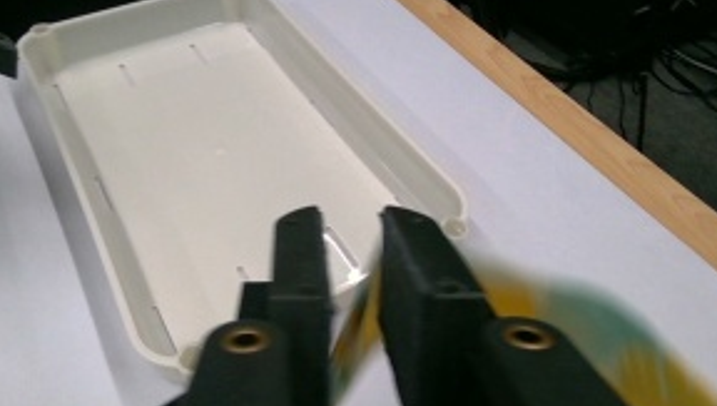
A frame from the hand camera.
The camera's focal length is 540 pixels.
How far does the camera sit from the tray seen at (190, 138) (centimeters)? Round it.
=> 39
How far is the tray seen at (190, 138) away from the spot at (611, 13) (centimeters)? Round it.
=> 144
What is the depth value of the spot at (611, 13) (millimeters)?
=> 1505
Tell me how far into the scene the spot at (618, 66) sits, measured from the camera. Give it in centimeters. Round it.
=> 162
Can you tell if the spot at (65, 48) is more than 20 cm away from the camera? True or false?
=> True.
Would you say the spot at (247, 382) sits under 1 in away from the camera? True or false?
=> False.
